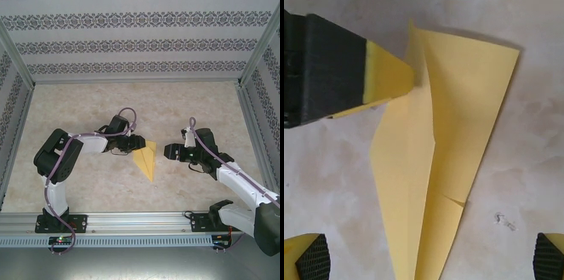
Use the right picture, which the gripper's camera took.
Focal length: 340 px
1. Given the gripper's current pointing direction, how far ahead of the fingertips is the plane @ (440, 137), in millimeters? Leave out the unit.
132
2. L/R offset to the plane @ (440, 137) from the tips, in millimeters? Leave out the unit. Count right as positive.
+6
